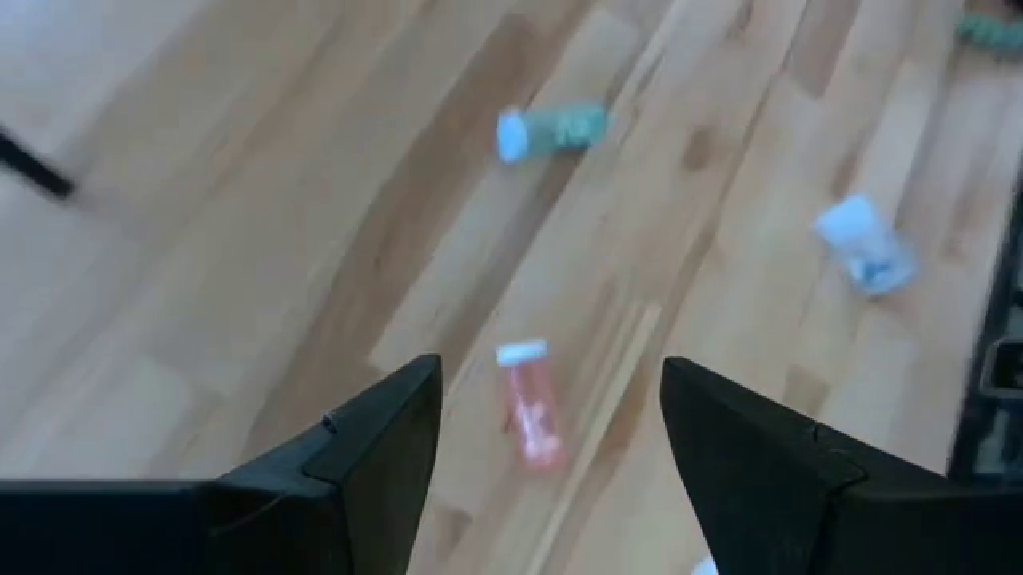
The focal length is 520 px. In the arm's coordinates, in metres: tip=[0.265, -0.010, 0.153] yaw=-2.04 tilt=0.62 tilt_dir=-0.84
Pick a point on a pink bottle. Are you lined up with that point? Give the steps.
Pink bottle: pixel (531, 409)
Going straight down, the gripper lands at: (454, 399)
Offset right in the picture: about 0.042 m
Offset up in the picture: about -0.005 m
Picture right, in the arm's axes = (cos(yaw), sin(yaw)) = (cos(-2.04), sin(-2.04)) = (-0.452, -0.892)
Picture up, in the arm's axes = (-sin(yaw), cos(yaw)) = (0.892, -0.452)
Move = offset right * picture right + offset up * picture up = 0.042 * (-0.452, -0.892) + (-0.005) * (0.892, -0.452) = (-0.023, -0.035) m
Target = tip + move = (0.265, -0.010) + (-0.023, -0.035) = (0.242, -0.045) m
Length of the move = sqrt((-0.023)^2 + (-0.035)^2) = 0.042 m
Lined up (within 0.02 m)? 0.042 >= 0.02, so no
